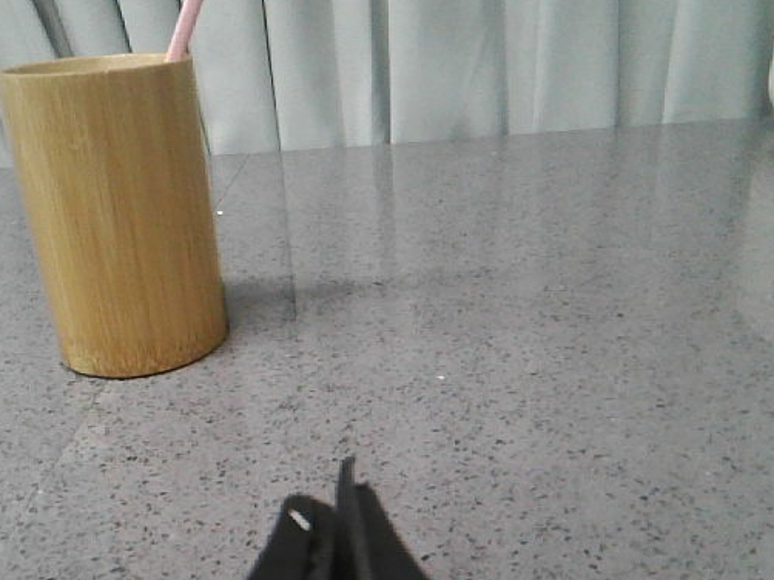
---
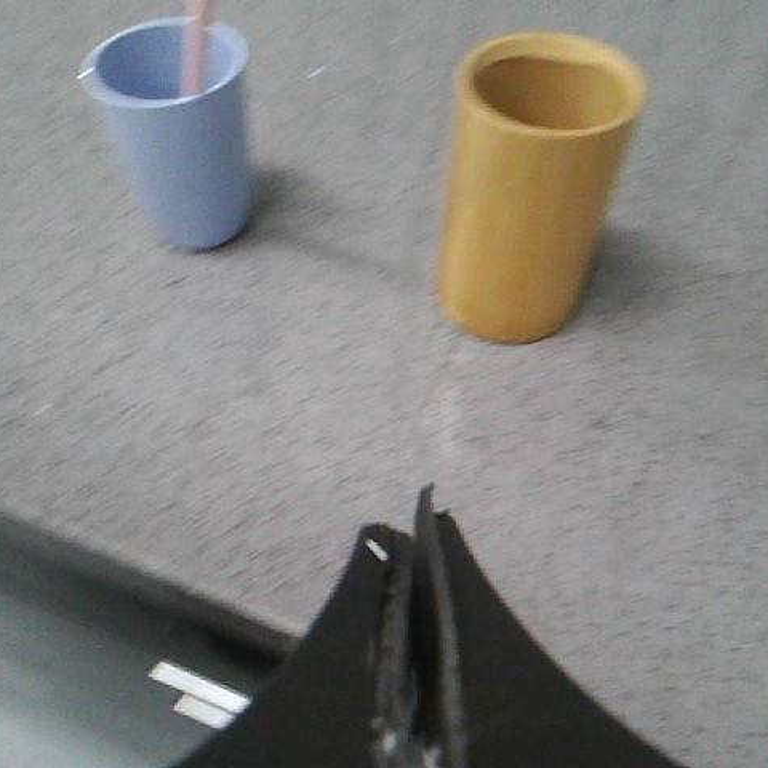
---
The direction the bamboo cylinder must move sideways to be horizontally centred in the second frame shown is left.
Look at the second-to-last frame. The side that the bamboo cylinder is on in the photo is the left.
